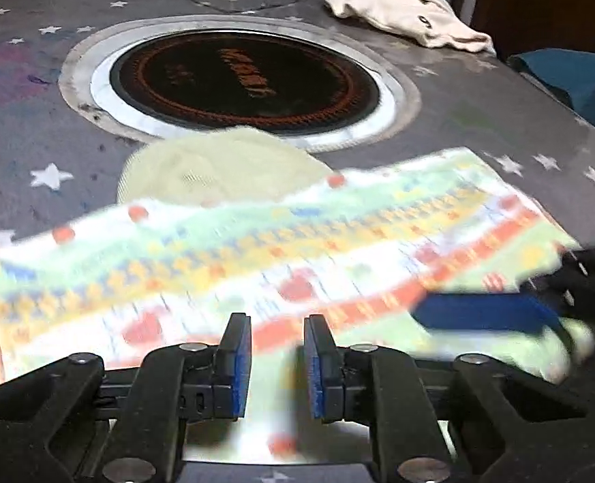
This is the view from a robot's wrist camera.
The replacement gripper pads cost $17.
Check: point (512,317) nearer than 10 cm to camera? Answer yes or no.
no
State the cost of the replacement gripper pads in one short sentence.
The replacement gripper pads cost $17.
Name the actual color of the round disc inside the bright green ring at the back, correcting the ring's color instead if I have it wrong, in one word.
White
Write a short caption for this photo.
Robot gripper over a patterned cloth
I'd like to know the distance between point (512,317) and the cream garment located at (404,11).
49.4 cm
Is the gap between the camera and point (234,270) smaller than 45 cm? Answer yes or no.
yes
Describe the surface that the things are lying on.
They are on a dark grey surface printed with white stars.
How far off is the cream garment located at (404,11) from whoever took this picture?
56.4 cm
